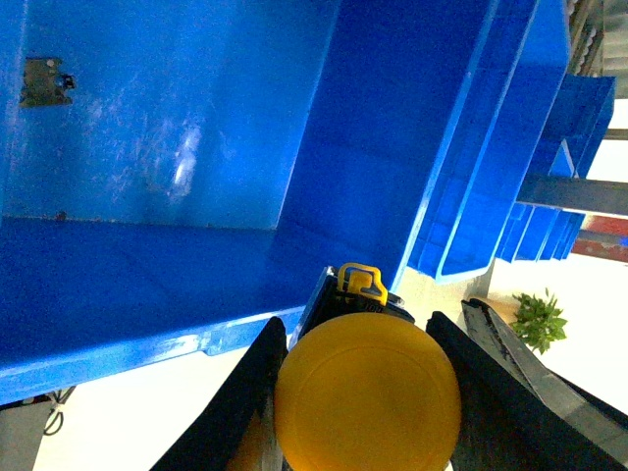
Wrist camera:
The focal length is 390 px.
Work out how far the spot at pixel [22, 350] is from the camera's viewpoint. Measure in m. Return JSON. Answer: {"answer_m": 0.151}
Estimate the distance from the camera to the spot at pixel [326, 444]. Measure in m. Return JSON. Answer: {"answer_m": 0.074}
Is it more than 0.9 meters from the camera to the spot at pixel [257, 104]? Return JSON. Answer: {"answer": false}
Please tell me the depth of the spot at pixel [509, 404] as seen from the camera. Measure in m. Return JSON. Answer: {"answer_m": 0.067}
